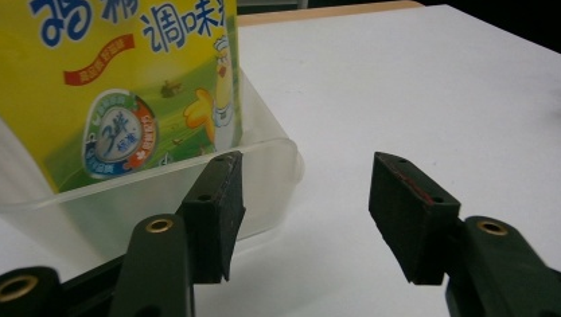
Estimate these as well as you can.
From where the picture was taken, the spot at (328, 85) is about 33.6 centimeters away.
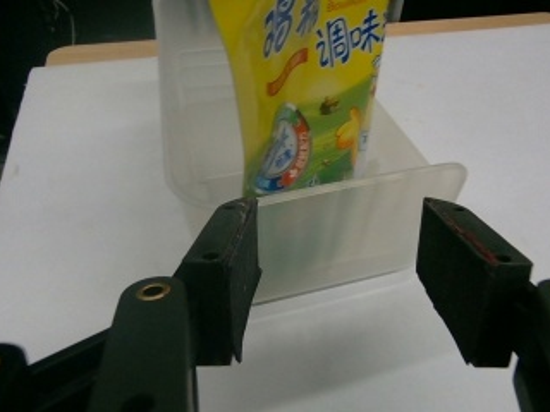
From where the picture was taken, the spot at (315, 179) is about 19.1 centimeters away.
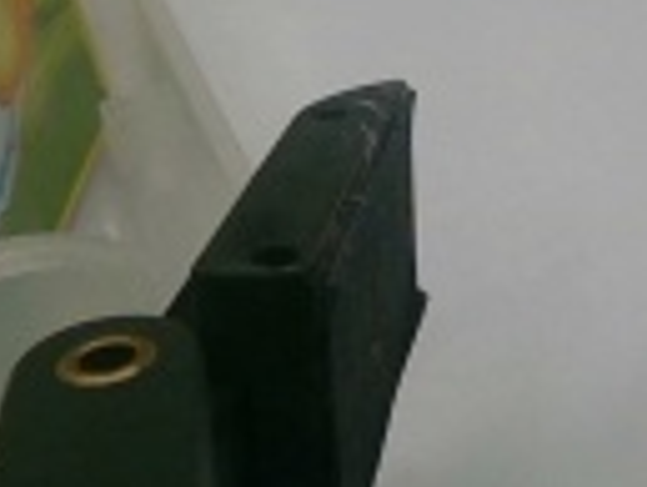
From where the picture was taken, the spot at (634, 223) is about 20.7 centimeters away.
